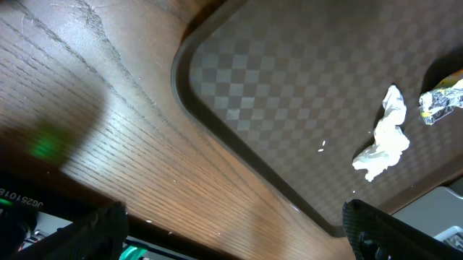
Prompt: What is the projected distance from the fingertips to the white tissue seen at (380, 156) along the approach direction (inches)?
Response: 6.9 inches.

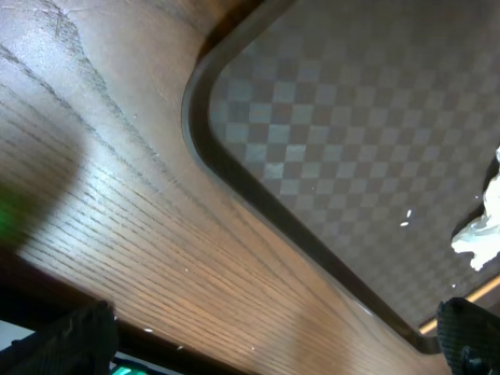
Prompt: What is the projected distance from the fingertips to the white tissue seen at (492, 233) along the approach direction (inches)?
Response: 6.9 inches.

